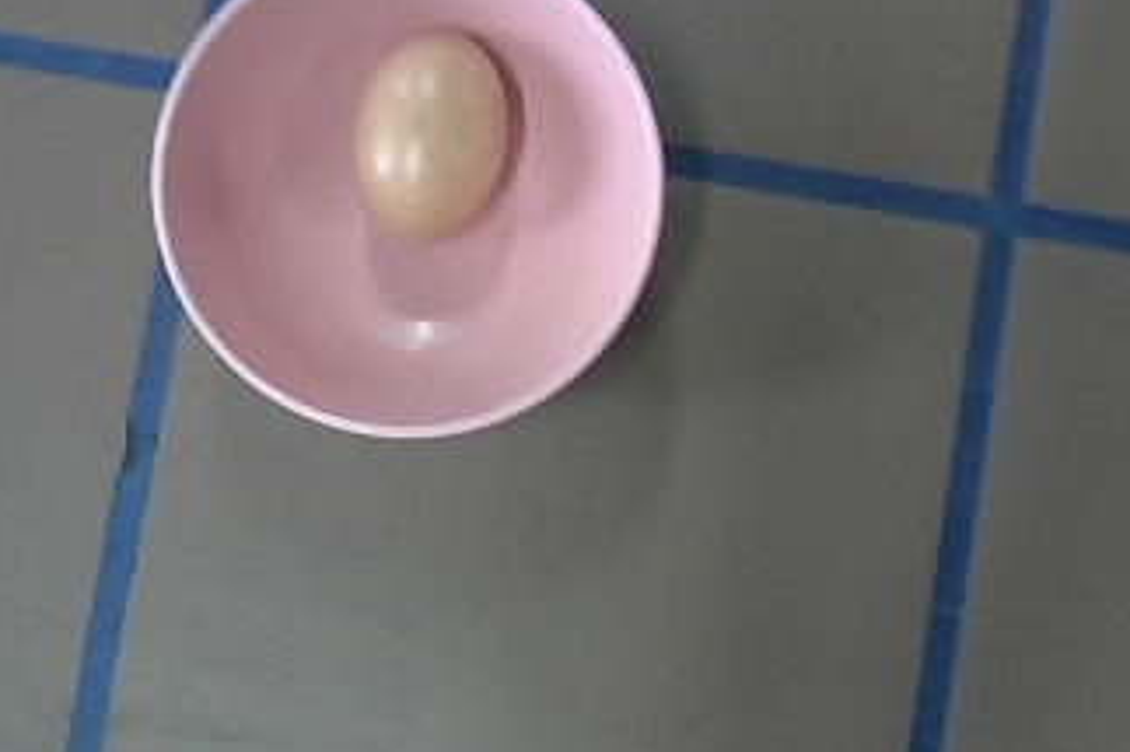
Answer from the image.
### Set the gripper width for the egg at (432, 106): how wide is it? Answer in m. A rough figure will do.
0.04

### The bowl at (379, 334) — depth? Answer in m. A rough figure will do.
0.47

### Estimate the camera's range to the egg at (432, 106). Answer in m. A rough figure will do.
0.45

